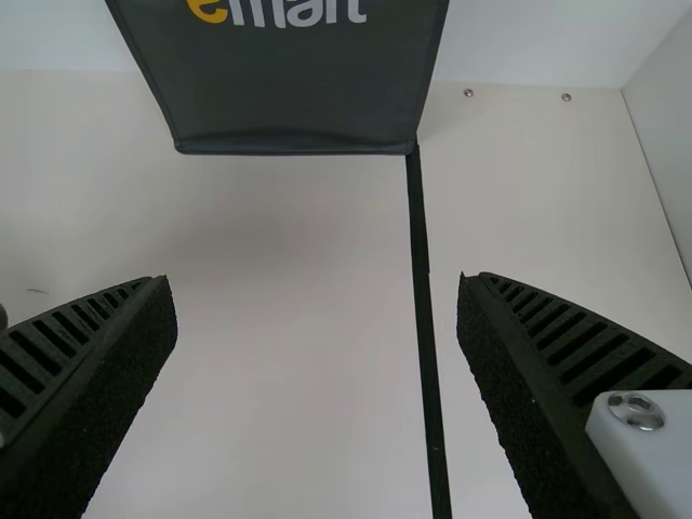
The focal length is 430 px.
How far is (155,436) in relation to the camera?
0.389m

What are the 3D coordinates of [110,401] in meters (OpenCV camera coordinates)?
(-0.046, 0.028, 0.082)

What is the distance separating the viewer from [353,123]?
48.6cm

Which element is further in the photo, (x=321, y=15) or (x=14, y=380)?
(x=321, y=15)

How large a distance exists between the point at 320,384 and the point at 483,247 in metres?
0.239

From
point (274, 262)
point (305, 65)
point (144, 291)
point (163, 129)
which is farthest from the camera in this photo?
point (163, 129)

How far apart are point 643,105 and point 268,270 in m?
0.537

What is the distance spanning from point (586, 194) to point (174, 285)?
50.1 centimetres

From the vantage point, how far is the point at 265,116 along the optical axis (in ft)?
1.533

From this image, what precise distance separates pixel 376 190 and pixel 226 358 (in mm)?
256

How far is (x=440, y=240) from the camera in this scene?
1.602 ft

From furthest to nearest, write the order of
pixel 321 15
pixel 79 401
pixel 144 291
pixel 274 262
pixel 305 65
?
pixel 274 262 → pixel 305 65 → pixel 321 15 → pixel 144 291 → pixel 79 401

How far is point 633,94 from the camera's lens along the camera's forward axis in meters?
0.581

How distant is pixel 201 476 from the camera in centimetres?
37.7

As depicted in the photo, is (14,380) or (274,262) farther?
(274,262)

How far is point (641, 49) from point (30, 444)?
2.347 ft

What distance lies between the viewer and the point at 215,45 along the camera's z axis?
38.1 centimetres

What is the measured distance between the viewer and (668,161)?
51.9 cm

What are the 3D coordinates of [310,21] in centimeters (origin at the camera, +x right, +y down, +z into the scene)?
(-3.1, -20.2, 35.8)

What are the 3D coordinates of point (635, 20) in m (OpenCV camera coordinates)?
(0.350, -0.291, 0.511)

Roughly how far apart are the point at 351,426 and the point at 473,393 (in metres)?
0.124

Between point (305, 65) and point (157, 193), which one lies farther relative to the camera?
point (157, 193)

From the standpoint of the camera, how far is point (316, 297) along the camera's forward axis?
45.3 cm
